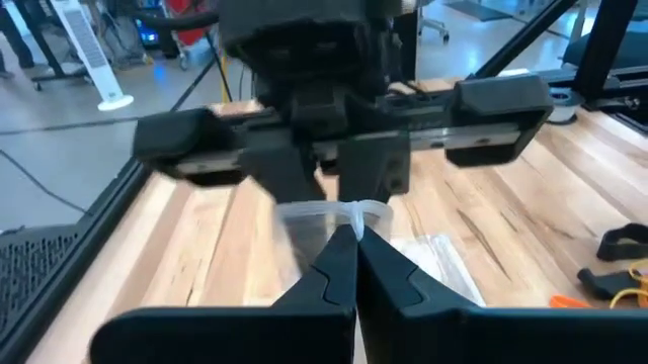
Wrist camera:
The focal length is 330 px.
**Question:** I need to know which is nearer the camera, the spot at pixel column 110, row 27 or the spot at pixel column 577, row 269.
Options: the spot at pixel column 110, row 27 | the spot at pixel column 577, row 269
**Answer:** the spot at pixel column 577, row 269

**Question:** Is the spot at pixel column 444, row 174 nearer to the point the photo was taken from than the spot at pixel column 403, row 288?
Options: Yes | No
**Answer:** No

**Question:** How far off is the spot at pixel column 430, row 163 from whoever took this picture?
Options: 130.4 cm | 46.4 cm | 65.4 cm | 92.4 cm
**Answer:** 46.4 cm

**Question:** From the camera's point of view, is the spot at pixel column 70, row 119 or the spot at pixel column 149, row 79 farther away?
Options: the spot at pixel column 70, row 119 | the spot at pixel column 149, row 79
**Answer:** the spot at pixel column 149, row 79

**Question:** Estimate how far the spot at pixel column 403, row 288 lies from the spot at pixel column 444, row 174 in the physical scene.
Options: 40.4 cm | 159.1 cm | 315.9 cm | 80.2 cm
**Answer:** 40.4 cm

